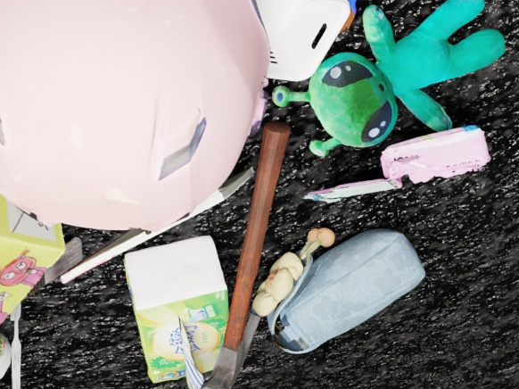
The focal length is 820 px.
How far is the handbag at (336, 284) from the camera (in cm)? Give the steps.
Endpoints: (271, 333), (412, 244)
True size ≈ 19.0 cm
Size in the image = √((412 − 271)² + (333 − 244)²) = 167 px
Distance from the camera = focal length × true size ÷ size in the image = 820 × 19.0 ÷ 167 = 93.3 cm
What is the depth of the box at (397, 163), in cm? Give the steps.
Endpoints: (305, 196), (490, 155)
True size ≈ 17.8 cm
Size in the image = √((490 − 305)² + (196 − 155)²) = 189 px
Distance from the camera = focal length × true size ÷ size in the image = 820 × 17.8 ÷ 189 = 77.2 cm
